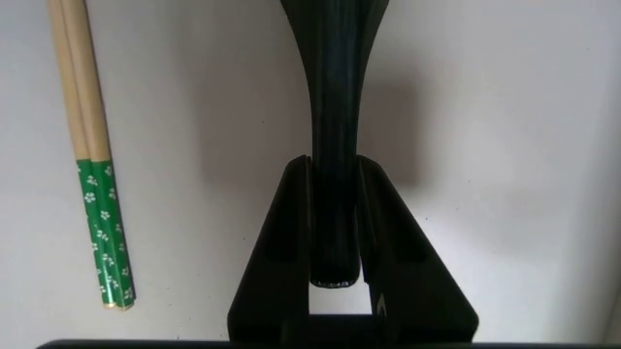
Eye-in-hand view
What's the z-distance of point x=573, y=159 from the camera, in cm? Leave out the unit.
Answer: 14.6
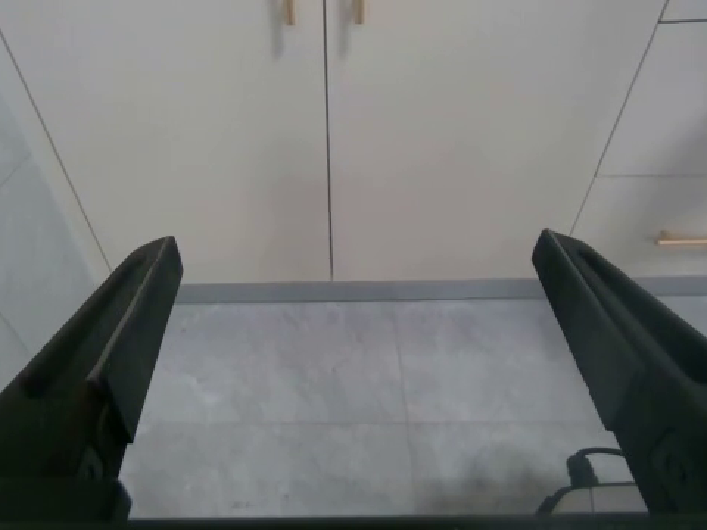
What's the z-distance of the double cabinet doors located at x=326, y=133 from the camera, in cm? Leave out the unit.
Answer: 67.9
